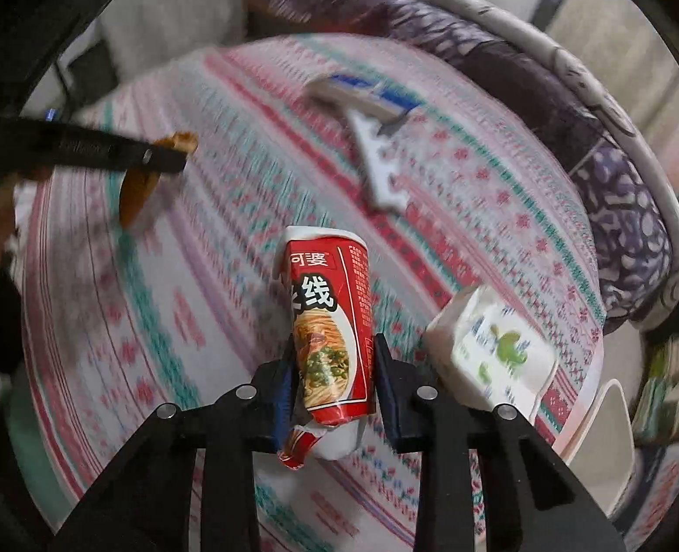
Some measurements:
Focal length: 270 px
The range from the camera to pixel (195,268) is 6.0 inches.
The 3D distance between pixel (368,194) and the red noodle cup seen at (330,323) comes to 4.8 inches.
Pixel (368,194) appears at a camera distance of 7.5 inches.
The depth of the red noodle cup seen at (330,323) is 3.9 inches.
